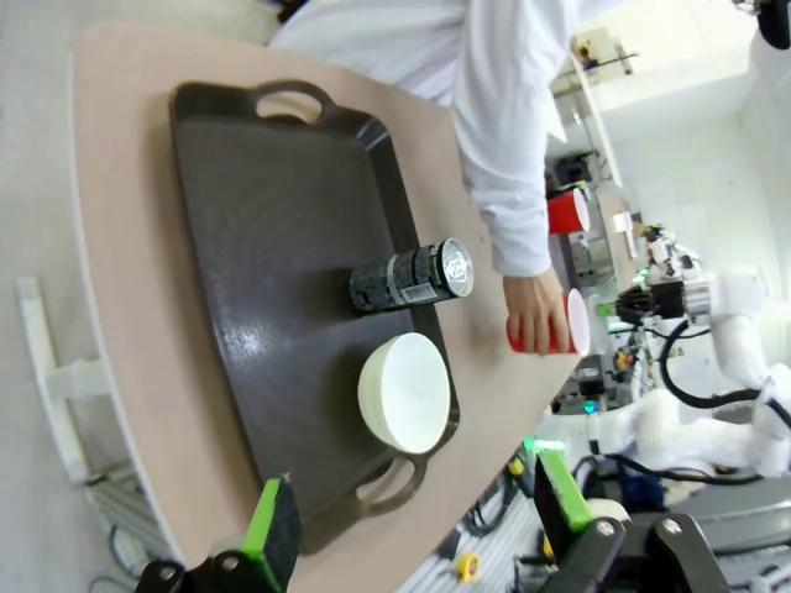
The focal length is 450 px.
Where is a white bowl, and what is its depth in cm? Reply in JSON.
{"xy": [406, 393], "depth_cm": 40.1}
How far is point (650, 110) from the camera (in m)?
3.63
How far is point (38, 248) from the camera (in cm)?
84.3
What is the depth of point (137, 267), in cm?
27.2
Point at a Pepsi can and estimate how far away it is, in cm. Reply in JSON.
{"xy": [408, 279], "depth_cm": 38.0}
